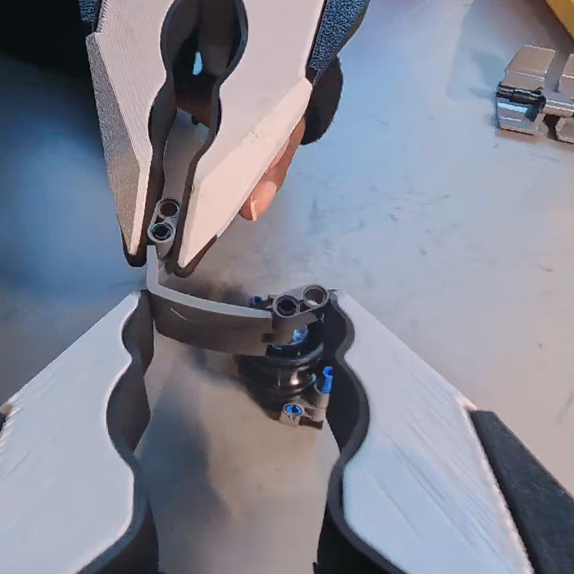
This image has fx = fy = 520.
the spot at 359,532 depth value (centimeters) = 7
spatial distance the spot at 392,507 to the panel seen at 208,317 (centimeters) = 8
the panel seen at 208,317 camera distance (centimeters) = 14
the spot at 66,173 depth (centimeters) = 25
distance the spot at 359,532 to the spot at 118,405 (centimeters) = 5
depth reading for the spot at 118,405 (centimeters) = 9
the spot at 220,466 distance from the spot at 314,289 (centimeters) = 8
